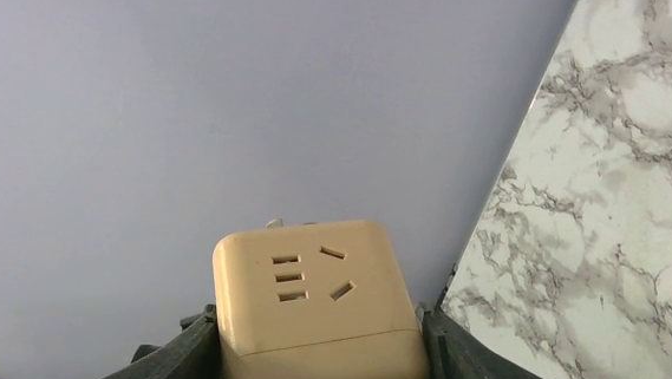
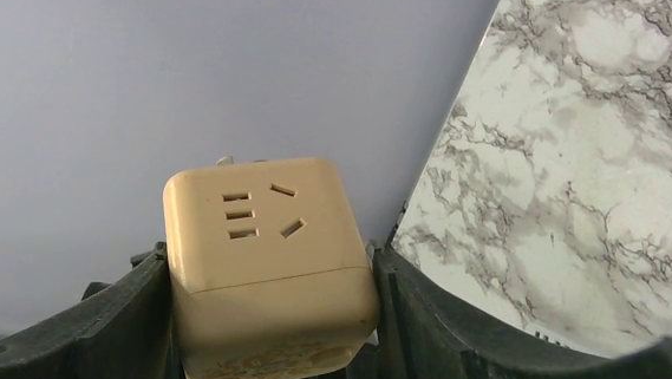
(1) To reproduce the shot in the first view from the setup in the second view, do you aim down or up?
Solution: Up
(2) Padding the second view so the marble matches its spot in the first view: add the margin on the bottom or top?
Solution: Top
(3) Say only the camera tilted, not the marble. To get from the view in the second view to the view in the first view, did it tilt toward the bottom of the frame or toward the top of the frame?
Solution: Toward the top of the frame
